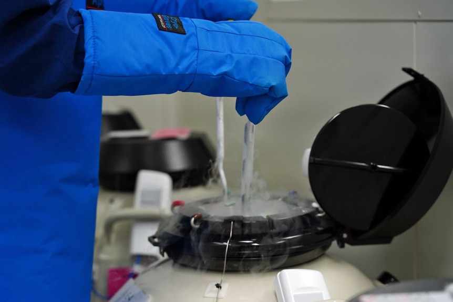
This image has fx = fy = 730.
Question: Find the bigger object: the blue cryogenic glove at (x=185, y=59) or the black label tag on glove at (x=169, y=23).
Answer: The blue cryogenic glove.

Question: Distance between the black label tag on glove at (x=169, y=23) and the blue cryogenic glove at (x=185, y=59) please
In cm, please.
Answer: ~7 cm.

